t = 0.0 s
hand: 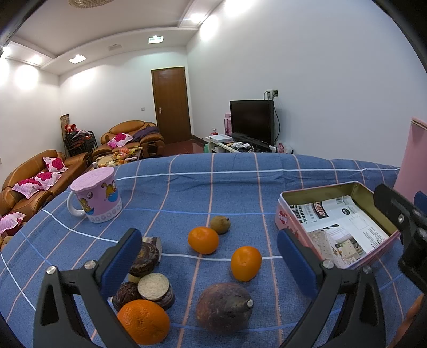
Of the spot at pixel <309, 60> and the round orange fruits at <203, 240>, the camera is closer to the round orange fruits at <203, 240>.
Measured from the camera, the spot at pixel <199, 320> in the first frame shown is 9.8 cm away.
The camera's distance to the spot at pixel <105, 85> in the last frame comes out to 295.0 cm.
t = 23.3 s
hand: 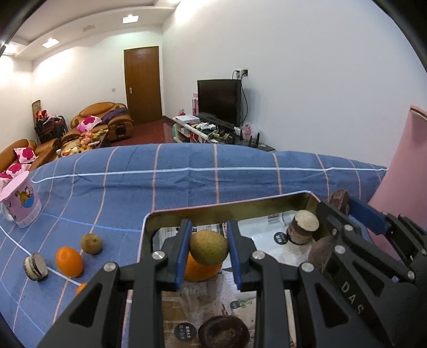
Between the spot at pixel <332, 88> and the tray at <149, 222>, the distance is 113.9 cm.
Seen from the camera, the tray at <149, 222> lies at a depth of 15.4 cm.
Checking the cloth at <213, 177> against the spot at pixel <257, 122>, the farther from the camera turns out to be the spot at pixel <257, 122>.
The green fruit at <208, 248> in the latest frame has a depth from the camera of 9.7 cm.
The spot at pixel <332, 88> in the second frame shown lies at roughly 65.5 cm from the camera.
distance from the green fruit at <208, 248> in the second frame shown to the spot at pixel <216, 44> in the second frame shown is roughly 211.6 cm
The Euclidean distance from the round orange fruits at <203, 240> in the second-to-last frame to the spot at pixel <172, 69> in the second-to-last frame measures 454.5 cm.
